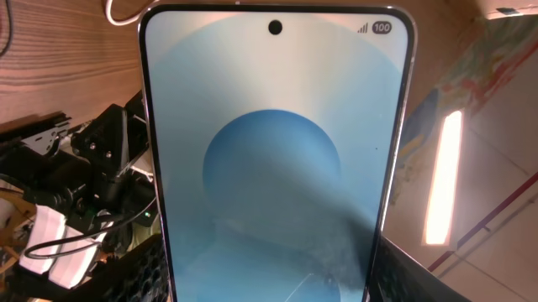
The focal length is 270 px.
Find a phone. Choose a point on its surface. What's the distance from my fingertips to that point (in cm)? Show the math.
Where the fingertips would meet: pixel (266, 248), depth ≈ 9.5 cm
Phone: pixel (275, 80), depth ≈ 7.5 cm
Ahead = object depth − fingertip depth = 7.5 − 9.5 = -2.0 cm
Right of the fingertips ≈ 0.3 cm
Down from the fingertips ≈ -5.4 cm
Straight-line distance = √(ahead² + right² + down²) = √((-2.0)² + 0.3² + (-5.4)²) = 5.8 cm
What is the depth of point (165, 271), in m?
0.086
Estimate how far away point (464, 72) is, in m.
2.177
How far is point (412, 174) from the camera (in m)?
2.372
